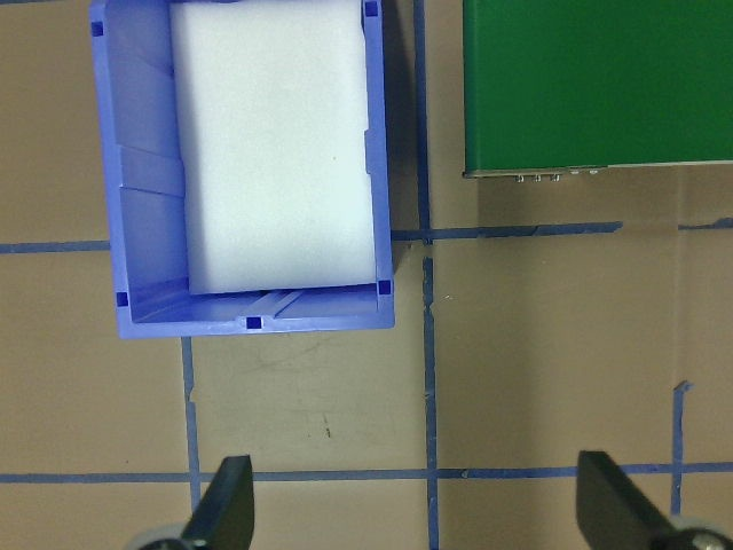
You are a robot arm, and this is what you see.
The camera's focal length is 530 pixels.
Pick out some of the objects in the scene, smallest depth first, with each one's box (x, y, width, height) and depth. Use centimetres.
- blue plastic bin: [89, 0, 305, 338], 41.0 cm
- white foam sheet: [171, 0, 205, 293], 47.0 cm

